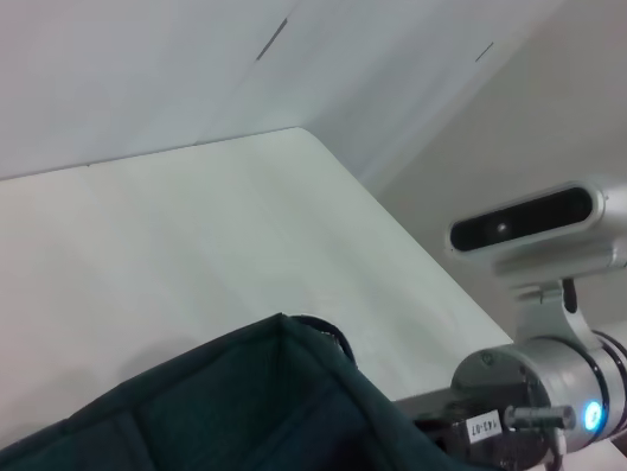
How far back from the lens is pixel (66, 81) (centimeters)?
About 44.0 cm from the camera.
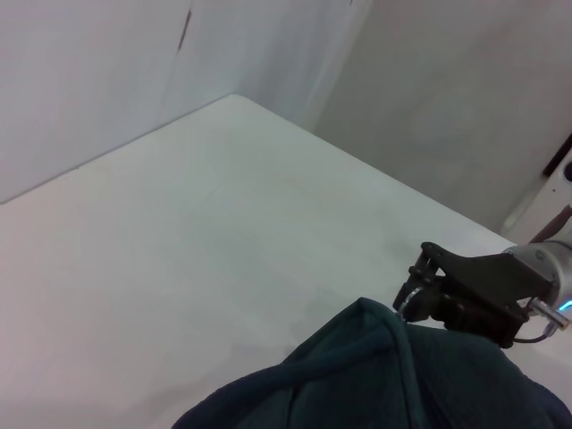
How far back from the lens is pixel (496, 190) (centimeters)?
About 172.9 cm from the camera.
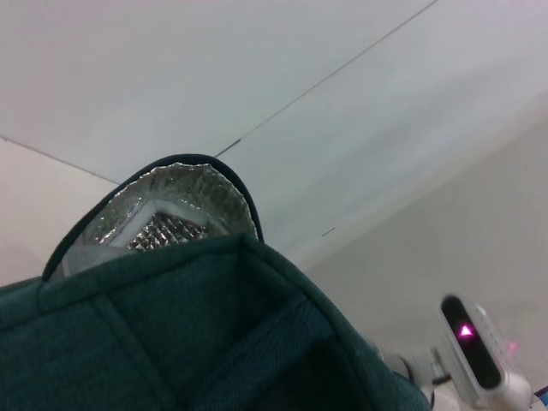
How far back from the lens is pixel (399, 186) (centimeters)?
About 141.1 cm from the camera.
